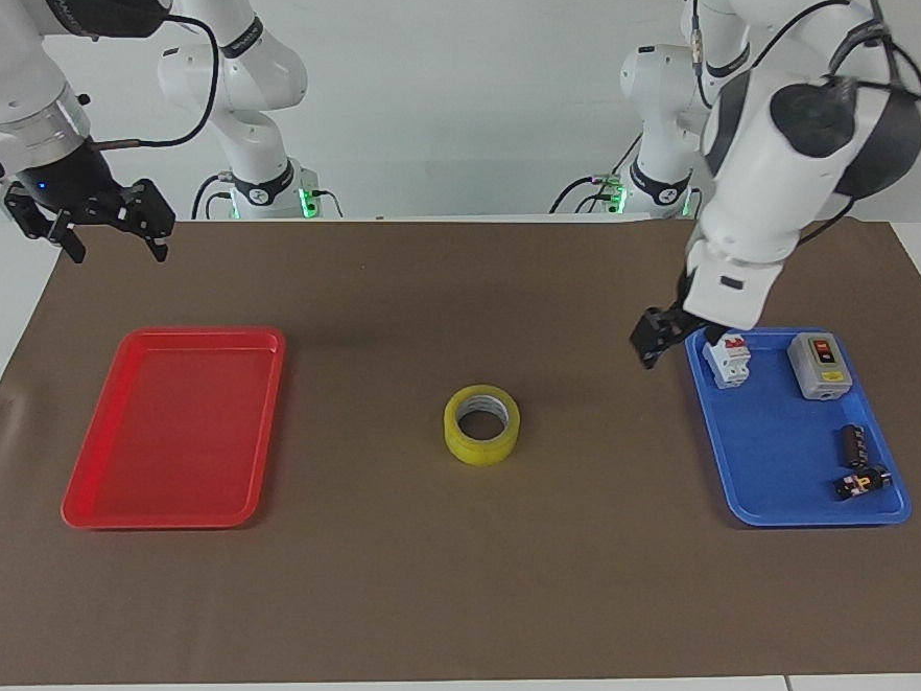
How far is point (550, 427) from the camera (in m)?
0.990
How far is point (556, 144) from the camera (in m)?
1.866
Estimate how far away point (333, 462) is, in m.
0.946
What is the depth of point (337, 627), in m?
0.813
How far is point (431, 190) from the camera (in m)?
2.000
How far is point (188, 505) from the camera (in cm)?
90.1
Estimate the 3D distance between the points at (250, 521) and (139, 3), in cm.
63.6
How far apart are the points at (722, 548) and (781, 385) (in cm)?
30.4
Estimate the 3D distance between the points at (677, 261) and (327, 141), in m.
1.101
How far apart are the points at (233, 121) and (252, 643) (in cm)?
87.1
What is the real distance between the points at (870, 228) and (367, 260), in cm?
97.5
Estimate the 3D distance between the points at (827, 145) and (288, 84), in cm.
89.7
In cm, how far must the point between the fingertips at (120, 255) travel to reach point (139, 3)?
28.9
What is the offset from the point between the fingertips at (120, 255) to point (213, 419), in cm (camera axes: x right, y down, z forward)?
0.1, 21.4, 26.1
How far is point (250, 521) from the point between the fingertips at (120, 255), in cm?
39.2
